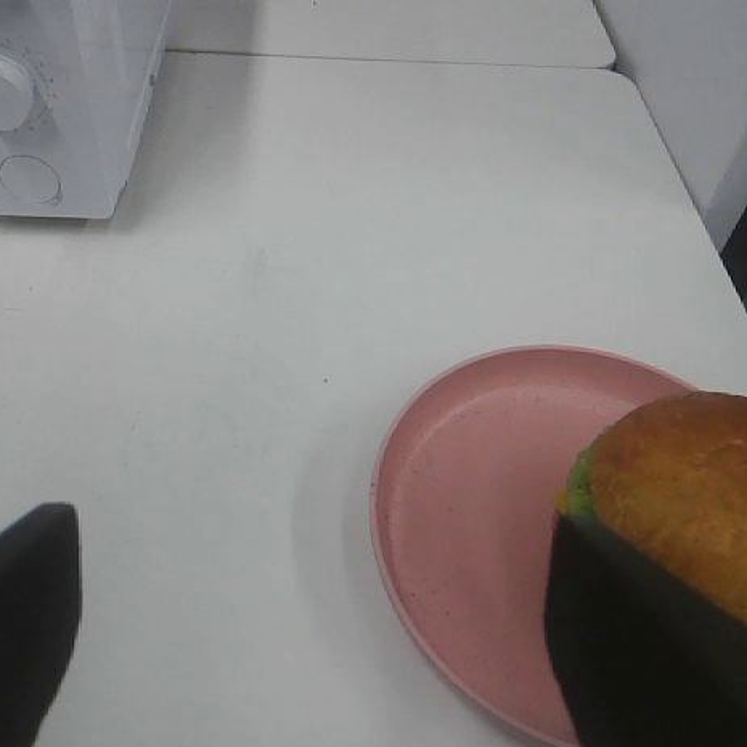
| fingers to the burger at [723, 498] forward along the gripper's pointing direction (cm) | 15.6 |
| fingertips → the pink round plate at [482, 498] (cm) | 29.4 |
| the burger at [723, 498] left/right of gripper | right |
